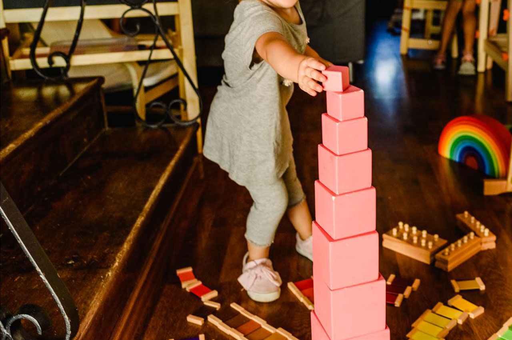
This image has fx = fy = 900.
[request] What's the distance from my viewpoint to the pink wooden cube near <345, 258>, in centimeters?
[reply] about 108.6 cm
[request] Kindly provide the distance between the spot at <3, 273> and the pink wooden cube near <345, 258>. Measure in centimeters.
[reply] about 56.2 cm
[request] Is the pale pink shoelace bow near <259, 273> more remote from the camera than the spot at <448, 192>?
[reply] no
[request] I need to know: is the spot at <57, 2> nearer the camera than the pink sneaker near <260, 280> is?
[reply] no
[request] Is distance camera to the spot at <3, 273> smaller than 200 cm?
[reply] yes
